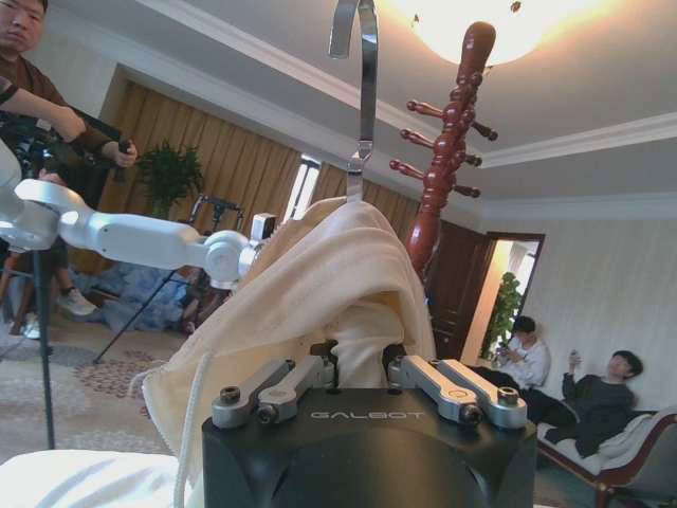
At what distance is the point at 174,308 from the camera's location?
3627 mm

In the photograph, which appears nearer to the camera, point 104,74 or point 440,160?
point 440,160

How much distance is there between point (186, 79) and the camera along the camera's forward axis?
4.09 metres

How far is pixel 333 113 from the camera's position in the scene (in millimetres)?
4073

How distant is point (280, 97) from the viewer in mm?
4104

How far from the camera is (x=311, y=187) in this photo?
5287 millimetres

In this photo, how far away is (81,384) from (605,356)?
3952 mm

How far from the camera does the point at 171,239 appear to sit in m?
0.71

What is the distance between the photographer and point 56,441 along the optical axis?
5.535 feet

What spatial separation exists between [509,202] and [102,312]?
4.57 meters

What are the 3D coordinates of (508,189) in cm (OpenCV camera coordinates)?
(198.5, -76.2, 467.3)

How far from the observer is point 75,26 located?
375.0 centimetres

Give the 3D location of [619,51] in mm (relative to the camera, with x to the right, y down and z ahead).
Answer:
(1546, -1113, 2212)

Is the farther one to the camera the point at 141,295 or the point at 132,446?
the point at 141,295

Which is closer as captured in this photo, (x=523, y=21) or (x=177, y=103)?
(x=523, y=21)

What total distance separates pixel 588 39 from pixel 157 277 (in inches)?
139.77

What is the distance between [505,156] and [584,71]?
1512 mm

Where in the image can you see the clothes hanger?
(368, 95)
